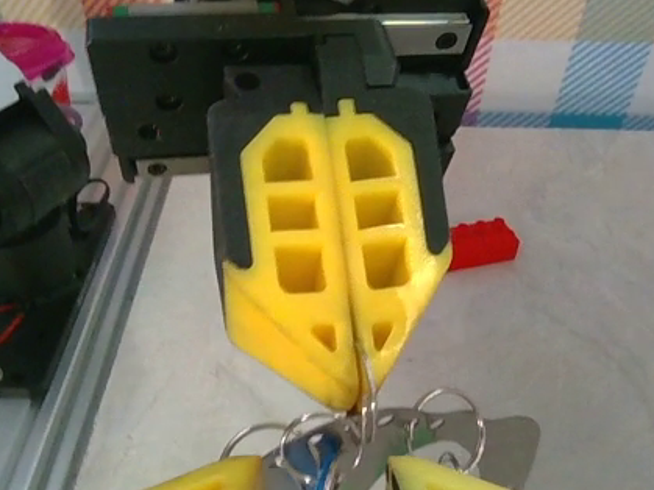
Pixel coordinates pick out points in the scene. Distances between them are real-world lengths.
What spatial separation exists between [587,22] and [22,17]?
0.59 metres

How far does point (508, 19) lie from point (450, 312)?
366 mm

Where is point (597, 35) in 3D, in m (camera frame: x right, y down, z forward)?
(0.289, -0.225, 0.662)

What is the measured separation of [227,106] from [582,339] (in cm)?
37.9

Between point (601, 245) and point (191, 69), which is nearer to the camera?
point (191, 69)

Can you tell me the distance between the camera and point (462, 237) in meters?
0.49

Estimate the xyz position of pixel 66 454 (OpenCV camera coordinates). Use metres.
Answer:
(-0.155, 0.125, 0.357)

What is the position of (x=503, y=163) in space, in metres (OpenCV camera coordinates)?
(0.175, -0.081, 0.613)

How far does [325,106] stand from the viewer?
13.9cm

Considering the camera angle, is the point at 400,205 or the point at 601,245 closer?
the point at 400,205

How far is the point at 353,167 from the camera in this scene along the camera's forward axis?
0.14 metres

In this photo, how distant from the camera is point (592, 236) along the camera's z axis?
1.728ft

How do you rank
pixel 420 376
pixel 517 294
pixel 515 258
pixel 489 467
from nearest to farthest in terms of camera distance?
pixel 489 467 → pixel 420 376 → pixel 517 294 → pixel 515 258

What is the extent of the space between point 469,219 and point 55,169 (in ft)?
1.10

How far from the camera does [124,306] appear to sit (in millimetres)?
451

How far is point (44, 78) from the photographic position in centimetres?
52.9

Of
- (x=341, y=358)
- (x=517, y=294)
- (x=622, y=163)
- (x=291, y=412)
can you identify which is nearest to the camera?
(x=341, y=358)

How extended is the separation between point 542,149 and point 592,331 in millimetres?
251

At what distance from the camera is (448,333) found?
0.44 m

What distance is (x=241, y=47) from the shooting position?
5.63 inches

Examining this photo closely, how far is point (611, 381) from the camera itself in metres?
0.41

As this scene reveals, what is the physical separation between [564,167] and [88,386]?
1.560ft

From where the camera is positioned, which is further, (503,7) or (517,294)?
(503,7)
